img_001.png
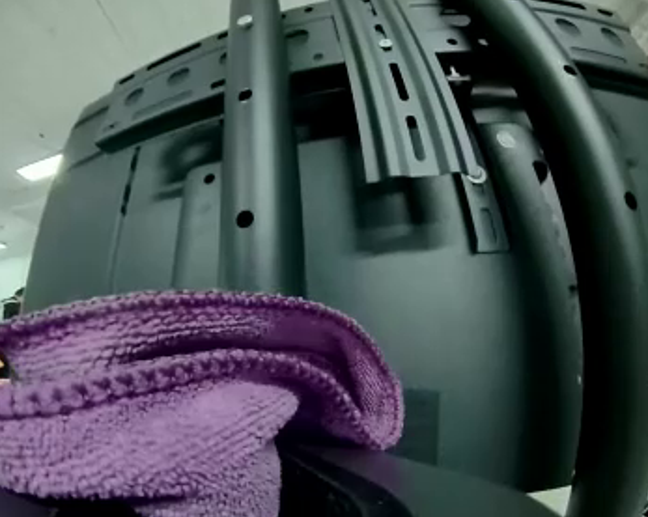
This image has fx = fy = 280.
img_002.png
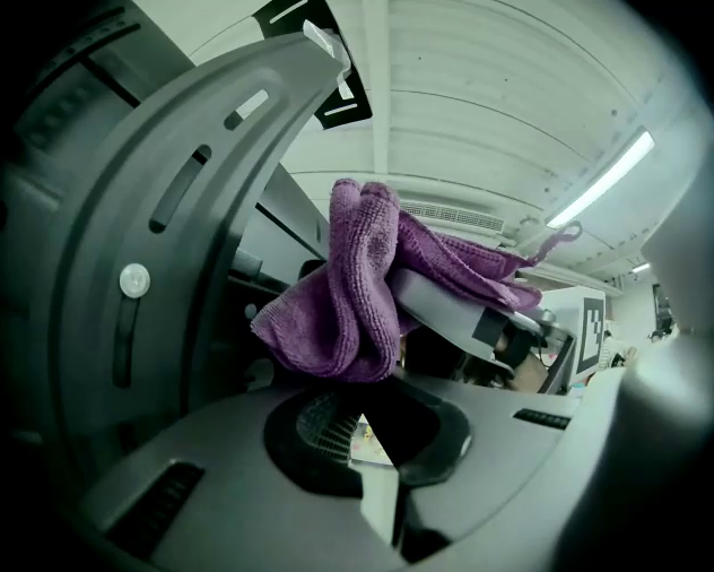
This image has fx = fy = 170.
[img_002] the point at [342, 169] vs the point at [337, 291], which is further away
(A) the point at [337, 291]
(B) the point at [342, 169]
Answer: (B) the point at [342, 169]
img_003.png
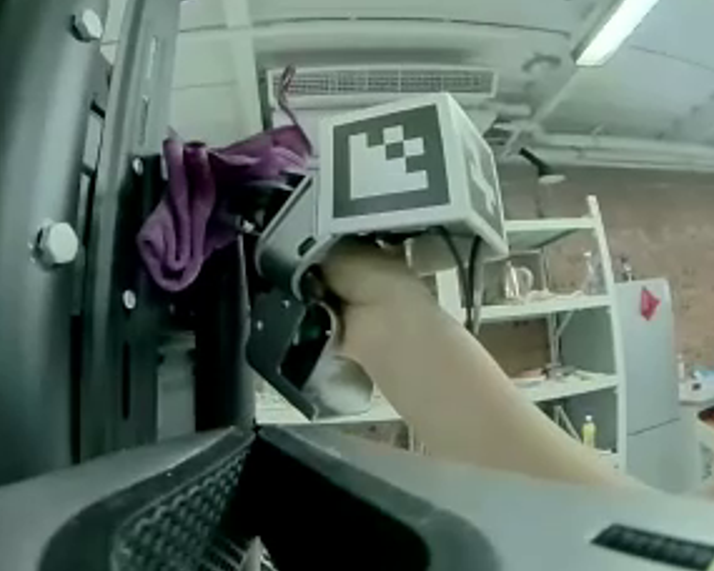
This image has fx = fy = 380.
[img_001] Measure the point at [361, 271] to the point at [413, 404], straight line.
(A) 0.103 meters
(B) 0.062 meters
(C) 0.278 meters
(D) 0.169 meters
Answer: (A) 0.103 meters
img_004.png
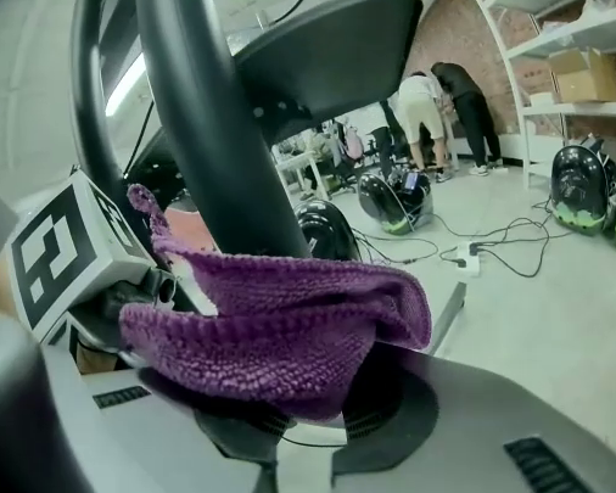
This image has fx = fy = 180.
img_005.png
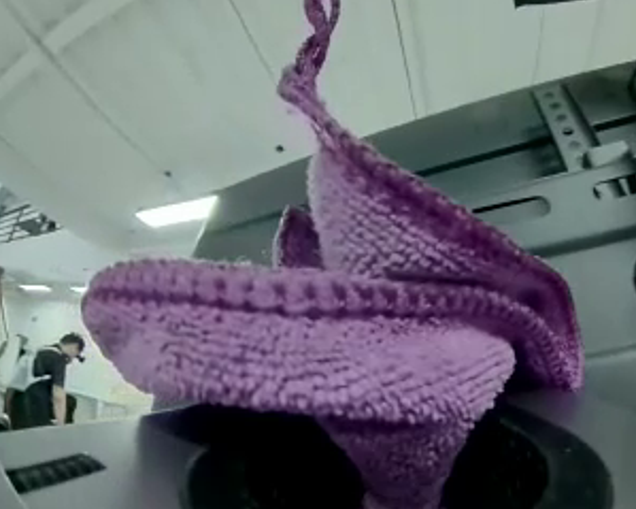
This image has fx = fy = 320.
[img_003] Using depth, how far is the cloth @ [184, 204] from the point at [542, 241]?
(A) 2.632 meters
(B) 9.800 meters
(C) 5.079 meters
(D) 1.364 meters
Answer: (A) 2.632 meters
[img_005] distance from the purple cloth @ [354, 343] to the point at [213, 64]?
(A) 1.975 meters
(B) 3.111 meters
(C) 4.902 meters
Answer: (A) 1.975 meters
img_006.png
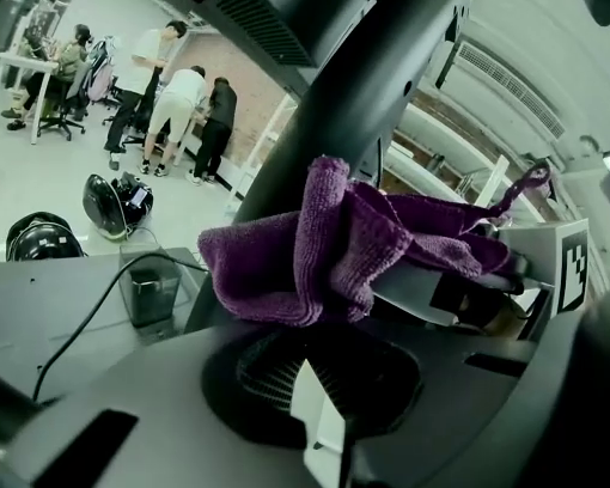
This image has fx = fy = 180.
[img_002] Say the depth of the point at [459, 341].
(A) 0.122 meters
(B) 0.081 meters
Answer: (B) 0.081 meters
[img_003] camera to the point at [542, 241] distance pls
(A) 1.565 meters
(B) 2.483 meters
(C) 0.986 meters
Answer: (B) 2.483 meters
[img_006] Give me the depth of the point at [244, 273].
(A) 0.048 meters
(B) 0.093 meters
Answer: (B) 0.093 meters
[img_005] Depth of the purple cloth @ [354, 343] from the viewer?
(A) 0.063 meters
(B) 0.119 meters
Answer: (A) 0.063 meters
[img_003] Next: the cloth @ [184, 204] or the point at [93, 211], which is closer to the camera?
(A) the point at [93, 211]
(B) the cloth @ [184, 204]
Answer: (A) the point at [93, 211]
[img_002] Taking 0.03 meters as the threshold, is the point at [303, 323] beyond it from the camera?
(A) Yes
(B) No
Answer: (A) Yes
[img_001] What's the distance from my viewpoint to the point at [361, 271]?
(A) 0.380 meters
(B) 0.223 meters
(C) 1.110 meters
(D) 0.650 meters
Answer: (B) 0.223 meters
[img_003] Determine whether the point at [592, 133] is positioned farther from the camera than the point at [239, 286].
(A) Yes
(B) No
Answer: (A) Yes
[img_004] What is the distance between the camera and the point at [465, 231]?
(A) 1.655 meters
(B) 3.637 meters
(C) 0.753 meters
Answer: (C) 0.753 meters
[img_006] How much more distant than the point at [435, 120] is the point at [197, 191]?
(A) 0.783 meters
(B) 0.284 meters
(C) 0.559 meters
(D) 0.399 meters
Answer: (A) 0.783 meters
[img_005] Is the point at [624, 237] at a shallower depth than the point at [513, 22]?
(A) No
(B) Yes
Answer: (B) Yes
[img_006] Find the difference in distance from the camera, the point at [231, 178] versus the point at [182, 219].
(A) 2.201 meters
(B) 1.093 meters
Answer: (B) 1.093 meters
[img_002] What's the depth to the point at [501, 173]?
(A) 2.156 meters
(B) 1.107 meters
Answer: (B) 1.107 meters
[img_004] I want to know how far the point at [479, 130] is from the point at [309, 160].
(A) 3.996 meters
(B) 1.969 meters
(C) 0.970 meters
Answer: (B) 1.969 meters
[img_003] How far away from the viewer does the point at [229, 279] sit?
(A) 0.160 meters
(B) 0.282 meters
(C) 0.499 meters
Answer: (B) 0.282 meters
